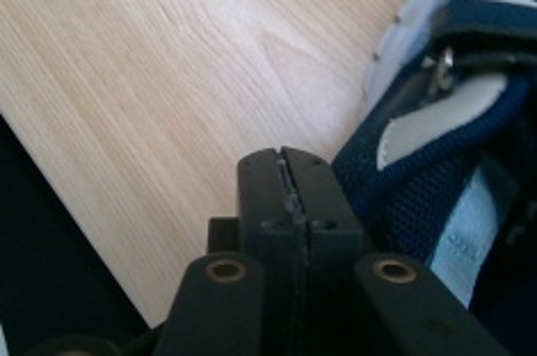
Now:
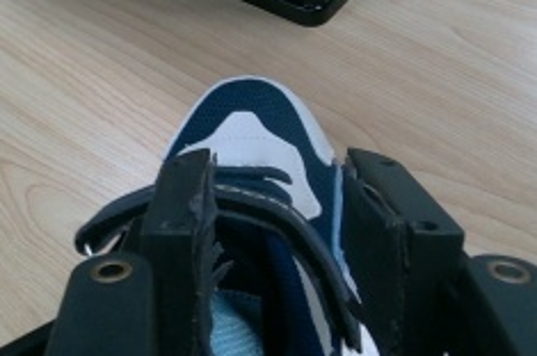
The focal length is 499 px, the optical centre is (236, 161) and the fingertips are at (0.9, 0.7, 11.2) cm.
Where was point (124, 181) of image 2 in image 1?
out of view
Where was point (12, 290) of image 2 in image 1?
[178, 95]
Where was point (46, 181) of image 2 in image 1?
out of view
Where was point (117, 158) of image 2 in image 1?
out of view
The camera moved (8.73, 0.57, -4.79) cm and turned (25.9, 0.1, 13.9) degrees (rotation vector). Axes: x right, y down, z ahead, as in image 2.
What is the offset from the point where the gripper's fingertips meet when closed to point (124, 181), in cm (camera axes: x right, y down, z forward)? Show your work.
Match in image 1: out of view, so can't triangulate
Depth ≈ 26.3 cm
Right of the camera = (x - centre x) × depth / focal length = (124 - 236) × 26.3 / 499 = -5.9 cm
Down from the camera = (y - centre y) × depth / focal length = (181 - 161) × 26.3 / 499 = 1.1 cm
Offset = (right, down, depth) - fingertips = (-5.9, 1.1, 26.3) - (0.9, 0.7, 11.2) = (-6.8, 0.4, 15.1) cm
Is that point where the fingertips would close? no
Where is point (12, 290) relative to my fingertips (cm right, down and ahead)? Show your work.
Match in image 1: (178, 95)
Lens distortion: small
Corrected for the turn = (178, 95) rotated by (-25.9, -0.1, -13.9) degrees = (188, 342)
Parallax in x = 188 - 12 = 176 px
Pixels from centre = 188 - 236 = -48 px
Depth = (focal length × move right - pixels from centre × move ahead) / parallax = (499 × 8.73 - (-48) × (-4.79)) / 176 = (4356.27 - 229.92) / 176 = 4126.35 / 176 = 23.4 cm
Right of the camera = (x - centre x) × depth / focal length = (12 - 236) × 23.4 / 499 = -10.5 cm
Down from the camera = (y - centre y) × depth / focal length = (290 - 161) × 23.4 / 499 = 6.0 cm
Offset = (right, down, depth) - fingertips = (-10.5, 6.0, 23.4) - (0.9, 0.7, 11.2) = (-11.4, 5.3, 12.2) cm
Is that point where the fingertips would close? no
